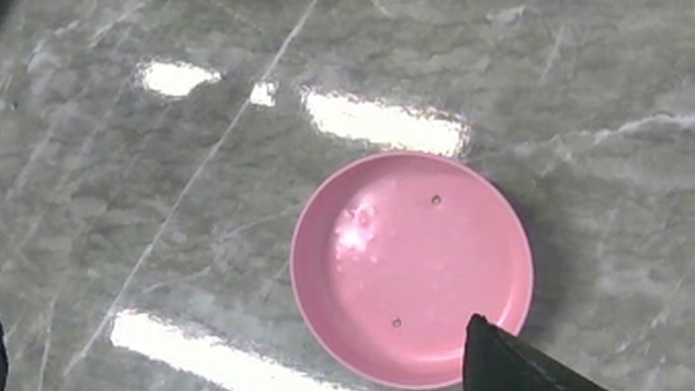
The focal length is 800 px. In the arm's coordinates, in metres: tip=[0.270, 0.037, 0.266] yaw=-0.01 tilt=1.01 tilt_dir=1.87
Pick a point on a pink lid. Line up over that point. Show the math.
Pink lid: pixel (408, 243)
Spot straight below the gripper: (492, 307)
Gap right in the image ≈ -0.037 m
Gap up in the image ≈ 0.031 m
Image right, in the arm's axes = (cos(yaw), sin(yaw)) = (cos(-0.01), sin(-0.01)) = (1.000, -0.010)
Image up, in the arm's axes = (-sin(yaw), cos(yaw)) = (0.010, 1.000)
Move = gap right × image right + gap up × image up = -0.037 × (1.000, -0.010) + 0.031 × (0.010, 1.000) = (-0.037, 0.031) m
Goal = tip + move = (0.270, 0.037) + (-0.037, 0.031) = (0.233, 0.068) m
Length of the move = √((-0.037)² + 0.031²) = 0.048 m
Already lined up (within 0.02 m)? 0.048 ≥ 0.02, so no
